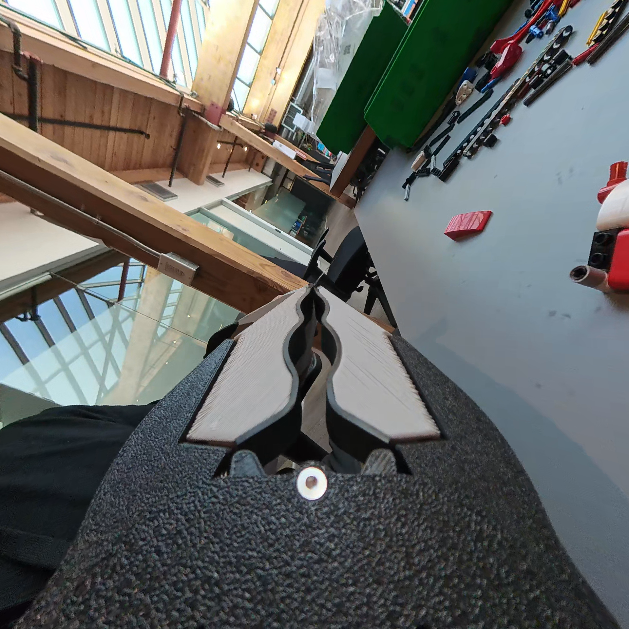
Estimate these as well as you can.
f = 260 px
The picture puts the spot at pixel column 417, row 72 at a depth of 42 centimetres.
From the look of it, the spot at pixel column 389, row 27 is 57 centimetres from the camera.
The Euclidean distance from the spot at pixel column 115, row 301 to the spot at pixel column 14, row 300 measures 95 centimetres.
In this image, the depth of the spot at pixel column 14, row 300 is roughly 259 centimetres.
